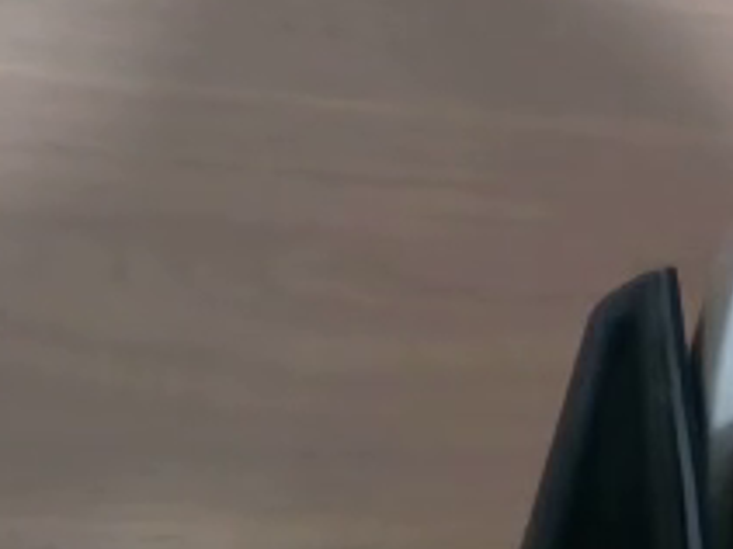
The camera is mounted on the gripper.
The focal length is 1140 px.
Prompt: Can you tell how far pixel <272, 373> is from the camera (inches)?
Response: 7.2

Prompt: Could you estimate how far pixel <19, 217> is from the camera (inches)?
Response: 7.3

Prompt: Can you tell how far pixel <383, 509> is from the camera (inches)?
Response: 7.1

